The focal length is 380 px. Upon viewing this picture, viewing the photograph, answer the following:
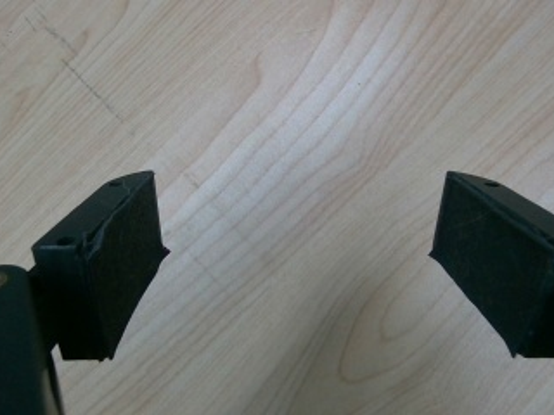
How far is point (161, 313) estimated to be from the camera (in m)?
0.159

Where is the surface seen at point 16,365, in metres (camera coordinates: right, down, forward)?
(-0.036, 0.022, 0.051)

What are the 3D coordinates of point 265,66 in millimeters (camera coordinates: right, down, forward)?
(-6, -70, 185)

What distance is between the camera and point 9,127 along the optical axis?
206 millimetres

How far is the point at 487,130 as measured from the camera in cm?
15.5

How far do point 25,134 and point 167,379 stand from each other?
15.2 centimetres

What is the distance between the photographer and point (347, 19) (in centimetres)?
18.5

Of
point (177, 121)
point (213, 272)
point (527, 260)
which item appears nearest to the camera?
point (527, 260)

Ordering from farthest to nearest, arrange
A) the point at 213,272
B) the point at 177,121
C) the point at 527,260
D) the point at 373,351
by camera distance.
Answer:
the point at 177,121
the point at 213,272
the point at 373,351
the point at 527,260

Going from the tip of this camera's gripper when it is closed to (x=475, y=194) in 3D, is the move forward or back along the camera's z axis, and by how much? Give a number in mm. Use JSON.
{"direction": "back", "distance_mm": 20}

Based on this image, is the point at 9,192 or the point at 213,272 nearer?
the point at 213,272

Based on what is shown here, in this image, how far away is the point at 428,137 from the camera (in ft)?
0.521

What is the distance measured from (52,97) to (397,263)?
0.199 m

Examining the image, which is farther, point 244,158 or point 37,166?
point 37,166

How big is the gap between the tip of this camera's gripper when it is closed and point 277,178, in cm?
5.9

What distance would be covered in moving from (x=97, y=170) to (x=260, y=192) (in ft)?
0.280

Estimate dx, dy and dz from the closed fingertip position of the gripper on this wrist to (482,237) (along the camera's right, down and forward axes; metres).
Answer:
(0.043, 0.012, -0.021)

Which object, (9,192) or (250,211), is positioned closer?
(250,211)

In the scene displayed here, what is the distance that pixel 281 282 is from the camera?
153mm

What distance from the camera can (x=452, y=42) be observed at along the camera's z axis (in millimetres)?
170

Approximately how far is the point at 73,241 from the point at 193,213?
3.96 inches

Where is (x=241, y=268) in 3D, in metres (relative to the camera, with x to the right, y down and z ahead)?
(-0.015, 0.026, 0.158)

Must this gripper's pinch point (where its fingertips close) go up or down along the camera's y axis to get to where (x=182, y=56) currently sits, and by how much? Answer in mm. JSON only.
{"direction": "up", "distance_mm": 75}

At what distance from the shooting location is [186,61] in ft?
0.643

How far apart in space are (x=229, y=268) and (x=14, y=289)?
0.322ft

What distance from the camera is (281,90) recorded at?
17.9 cm

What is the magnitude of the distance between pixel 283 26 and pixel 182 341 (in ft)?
0.517
